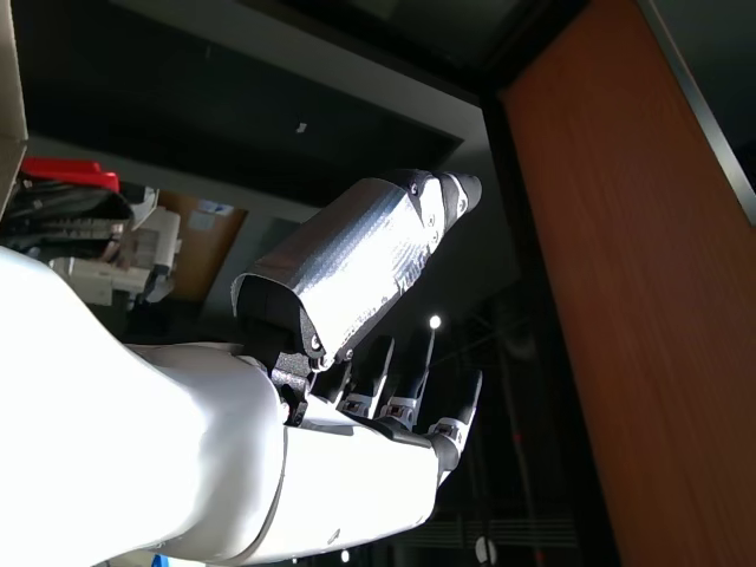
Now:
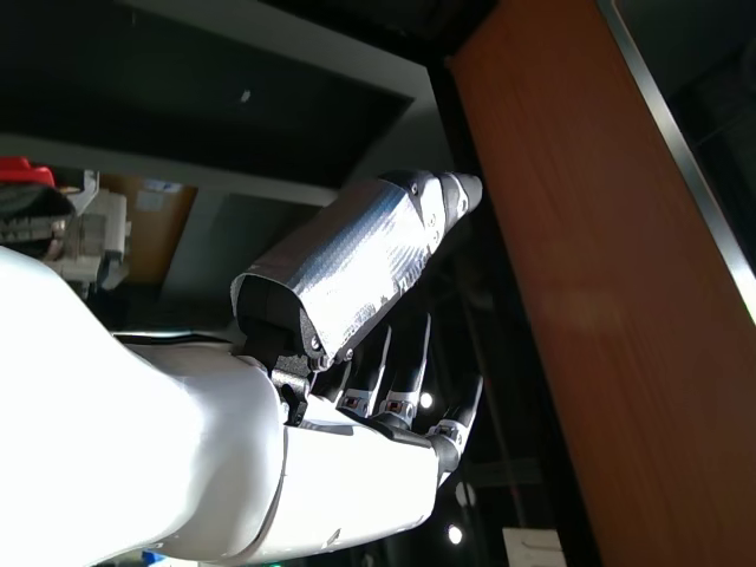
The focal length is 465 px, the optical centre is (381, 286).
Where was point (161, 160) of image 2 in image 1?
[217, 182]
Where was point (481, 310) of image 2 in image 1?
[516, 357]
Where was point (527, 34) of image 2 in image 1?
[581, 67]
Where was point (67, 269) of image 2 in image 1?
[118, 279]
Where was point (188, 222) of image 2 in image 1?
[235, 244]
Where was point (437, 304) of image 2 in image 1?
[471, 347]
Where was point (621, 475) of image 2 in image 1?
[661, 520]
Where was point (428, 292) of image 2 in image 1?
[462, 334]
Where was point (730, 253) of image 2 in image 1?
out of view
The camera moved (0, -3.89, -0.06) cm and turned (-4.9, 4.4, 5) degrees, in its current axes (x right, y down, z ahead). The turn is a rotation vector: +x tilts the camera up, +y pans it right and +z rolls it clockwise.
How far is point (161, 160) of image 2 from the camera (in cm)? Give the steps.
Same point in image 1: (217, 182)
Lens distortion: small
Corrected for the turn = (217, 182) rotated by (4.9, -4.4, -5) degrees = (161, 153)
Disparity in y = 153 - 160 = -7 px, too small to triangulate
Estimated depth: about 268.7 cm
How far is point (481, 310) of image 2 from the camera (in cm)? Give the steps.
Same point in image 1: (516, 357)
Lens distortion: small
Corrected for the turn = (516, 357) rotated by (4.9, -4.4, -5) degrees = (481, 306)
Disparity in y = 306 - 310 = -4 px, too small to triangulate
Estimated depth: about 437.4 cm
